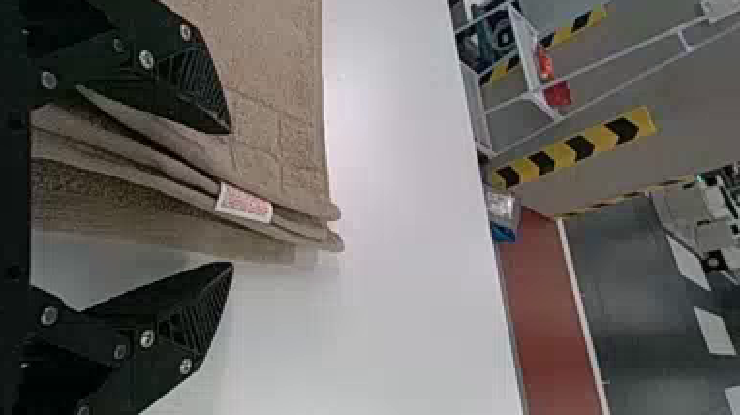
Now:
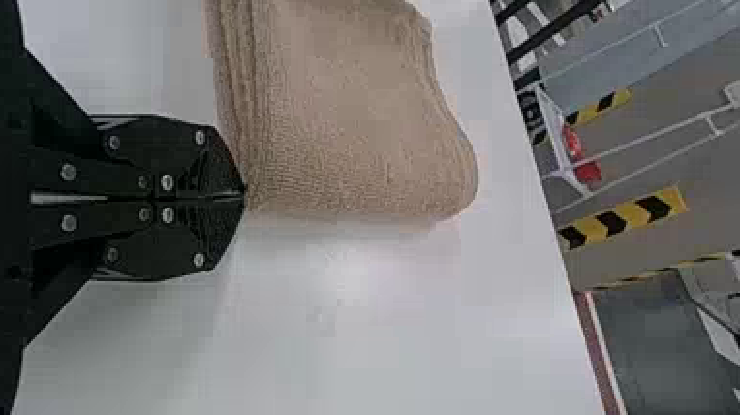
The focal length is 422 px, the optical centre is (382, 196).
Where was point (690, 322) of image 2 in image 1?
[658, 248]
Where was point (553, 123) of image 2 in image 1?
[525, 44]
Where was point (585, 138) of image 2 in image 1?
[556, 58]
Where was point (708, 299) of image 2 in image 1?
[677, 226]
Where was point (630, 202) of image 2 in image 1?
[599, 126]
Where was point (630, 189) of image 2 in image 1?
[600, 111]
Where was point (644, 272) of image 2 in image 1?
[613, 197]
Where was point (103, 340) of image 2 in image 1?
out of view
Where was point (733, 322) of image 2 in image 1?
[699, 248]
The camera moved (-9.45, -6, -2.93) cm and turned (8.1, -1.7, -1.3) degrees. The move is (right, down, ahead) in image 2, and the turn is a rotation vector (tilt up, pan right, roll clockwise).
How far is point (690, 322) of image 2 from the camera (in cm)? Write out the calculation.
Match in image 1: (658, 248)
Lens distortion: small
Corrected for the turn = (658, 248) rotated by (-8.1, 1.7, 1.3) degrees = (683, 319)
Parallax in x = 683 - 690 = -7 px, too small to triangulate
Estimated depth ~ 478.8 cm
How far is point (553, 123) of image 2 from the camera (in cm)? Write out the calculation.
Match in image 1: (525, 44)
Lens distortion: small
Corrected for the turn = (525, 44) rotated by (-8.1, 1.7, 1.3) degrees = (536, 111)
Parallax in x = 536 - 553 = -17 px
Pixels from centre = 536 - 382 = 154 px
Depth = (focal length * move right - pixels from centre * move ahead) / parallax = (422 * (-9.45) - 154 * (-2.93)) / (-17) = (-3987.9 - (-451.22)) / (-17) = -3536.68 / (-17) = 208.0 cm
